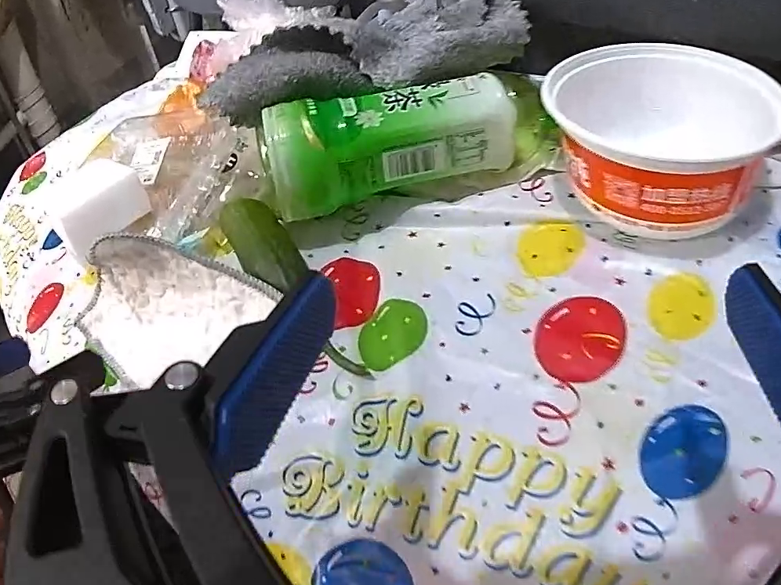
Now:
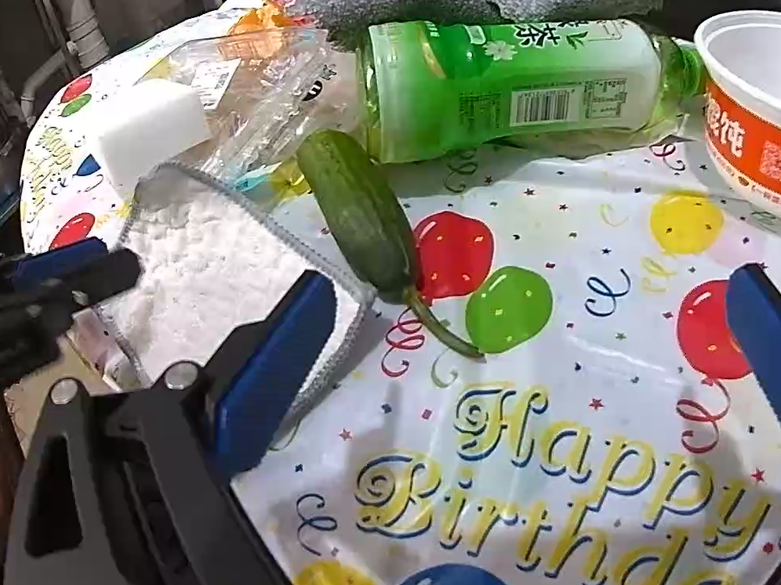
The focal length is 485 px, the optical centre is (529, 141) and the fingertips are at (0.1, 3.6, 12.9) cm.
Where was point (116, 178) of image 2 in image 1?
[77, 250]
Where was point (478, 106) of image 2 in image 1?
[355, 168]
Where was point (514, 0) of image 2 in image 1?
[384, 69]
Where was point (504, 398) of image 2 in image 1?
[389, 406]
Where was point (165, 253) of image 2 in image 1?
[128, 310]
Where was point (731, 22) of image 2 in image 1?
[585, 61]
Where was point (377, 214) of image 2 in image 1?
[280, 265]
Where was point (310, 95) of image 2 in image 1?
[228, 166]
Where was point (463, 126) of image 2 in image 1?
[345, 186]
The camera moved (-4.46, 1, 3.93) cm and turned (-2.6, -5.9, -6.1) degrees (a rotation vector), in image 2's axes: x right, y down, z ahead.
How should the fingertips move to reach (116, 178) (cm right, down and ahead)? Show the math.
Same point in image 1: (77, 250)
Lens distortion: too large to triangulate
Depth ~ 18.4 cm
Right of the camera ~ -21.7 cm
Down from the camera ~ 1.9 cm
From the fingertips = (right, down, depth) - fingertips = (-21.7, 1.9, 18.4) - (0.1, 3.6, 12.9) = (-21.8, -1.7, 5.5) cm
Between the fingers? no
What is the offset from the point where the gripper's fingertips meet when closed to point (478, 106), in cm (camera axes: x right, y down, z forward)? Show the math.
Same point in image 1: (355, 168)
Lens distortion: too large to triangulate
Depth ~ 21.6 cm
Right of the camera = (x - centre x) * depth / focal length = (478 - 529) * 21.6 / 485 = -2.3 cm
Down from the camera = (y - centre y) * depth / focal length = (106 - 141) * 21.6 / 485 = -1.6 cm
From the fingertips = (right, down, depth) - fingertips = (-2.3, -1.6, 21.6) - (0.1, 3.6, 12.9) = (-2.4, -5.2, 8.7) cm
Between the fingers? no
